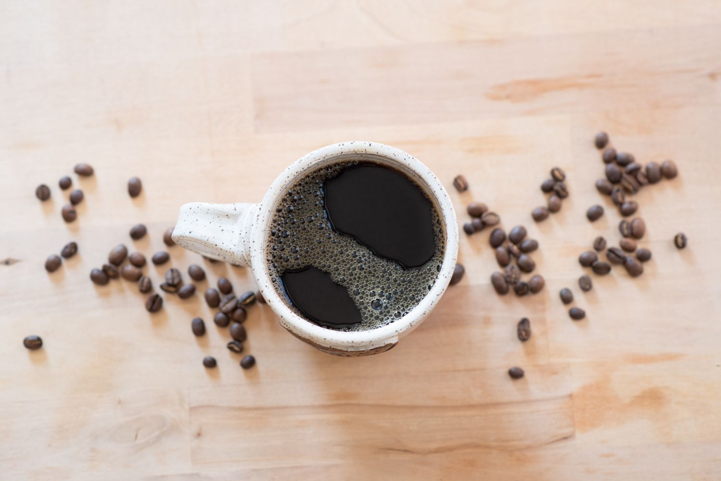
The black coffee or point column 106, row 132, farther from camera? point column 106, row 132
Estimate depth: the mug rim. Round it. Spell it out. thirty-seven centimetres
Does the mug handle fall at a range of less than 80 centimetres from the camera? yes
which of point column 611, row 1 and the white speckled mug near column 252, row 230 does the camera see from farther away point column 611, row 1
How distant is the white speckled mug near column 252, row 230 from the mug handle near column 216, row 230? Round it. Spell it out. two centimetres
So which is further, point column 426, row 218 or point column 400, row 402? point column 400, row 402
